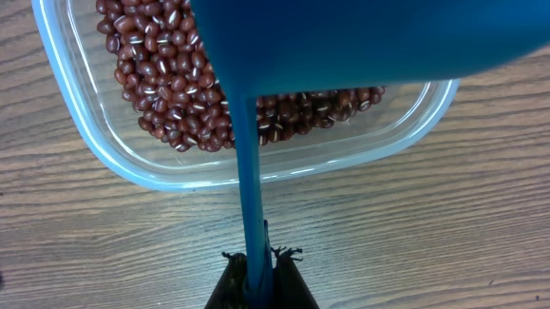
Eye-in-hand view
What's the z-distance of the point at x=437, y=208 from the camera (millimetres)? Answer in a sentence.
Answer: Measured from the camera, the point at x=437, y=208 is 224 millimetres away.
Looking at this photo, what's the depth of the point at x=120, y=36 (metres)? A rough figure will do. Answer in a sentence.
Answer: The point at x=120, y=36 lies at roughly 0.13 metres from the camera.
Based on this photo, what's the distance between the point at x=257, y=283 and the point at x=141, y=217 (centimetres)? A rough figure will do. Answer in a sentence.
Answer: As the crow flies, the point at x=257, y=283 to the point at x=141, y=217 is 18 centimetres.
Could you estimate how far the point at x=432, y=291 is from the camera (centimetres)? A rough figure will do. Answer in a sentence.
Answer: The point at x=432, y=291 is at a depth of 25 centimetres.
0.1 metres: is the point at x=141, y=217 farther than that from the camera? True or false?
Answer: True.
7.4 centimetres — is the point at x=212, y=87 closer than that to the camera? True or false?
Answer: False.
